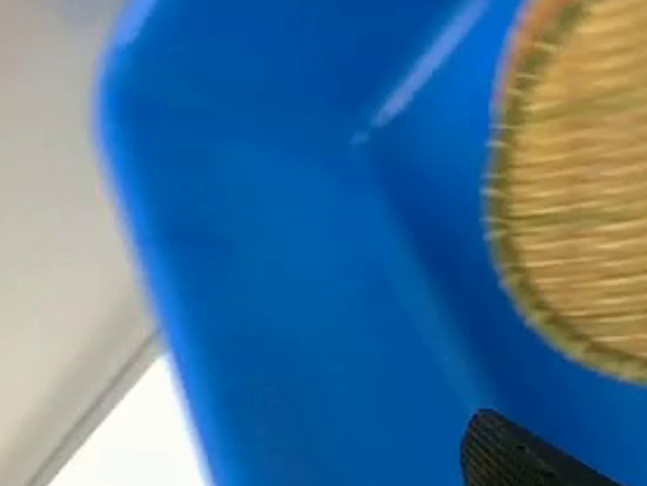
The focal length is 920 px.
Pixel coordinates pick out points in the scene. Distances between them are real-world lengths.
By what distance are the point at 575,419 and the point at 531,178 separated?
99mm

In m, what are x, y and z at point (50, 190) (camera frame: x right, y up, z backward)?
(-0.154, 0.030, -0.507)

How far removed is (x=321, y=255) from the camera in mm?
426

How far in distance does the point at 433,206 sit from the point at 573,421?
4.93 inches

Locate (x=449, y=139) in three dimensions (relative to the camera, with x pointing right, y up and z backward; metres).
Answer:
(0.059, 0.049, -0.453)

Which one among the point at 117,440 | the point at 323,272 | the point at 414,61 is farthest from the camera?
the point at 117,440

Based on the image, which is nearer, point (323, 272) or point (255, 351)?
point (255, 351)

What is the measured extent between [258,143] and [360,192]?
0.06 m

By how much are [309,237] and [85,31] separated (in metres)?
0.15

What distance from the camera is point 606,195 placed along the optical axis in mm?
355

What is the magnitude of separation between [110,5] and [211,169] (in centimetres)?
9.3

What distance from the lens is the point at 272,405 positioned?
34.4 centimetres

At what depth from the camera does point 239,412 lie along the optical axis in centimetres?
33.3

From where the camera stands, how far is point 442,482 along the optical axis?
0.37 m

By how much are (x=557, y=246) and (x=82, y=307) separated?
0.34 m

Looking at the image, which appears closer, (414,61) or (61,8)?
(61,8)

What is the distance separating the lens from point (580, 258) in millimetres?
353

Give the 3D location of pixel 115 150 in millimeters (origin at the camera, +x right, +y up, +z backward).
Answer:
(-94, 41, -411)

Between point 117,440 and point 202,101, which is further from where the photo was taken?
point 117,440

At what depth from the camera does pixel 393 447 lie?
364 mm

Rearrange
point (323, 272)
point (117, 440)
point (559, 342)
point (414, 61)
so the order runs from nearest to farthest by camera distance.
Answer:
point (559, 342)
point (323, 272)
point (414, 61)
point (117, 440)

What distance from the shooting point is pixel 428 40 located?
46.4 centimetres

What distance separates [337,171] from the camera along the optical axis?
1.570 ft
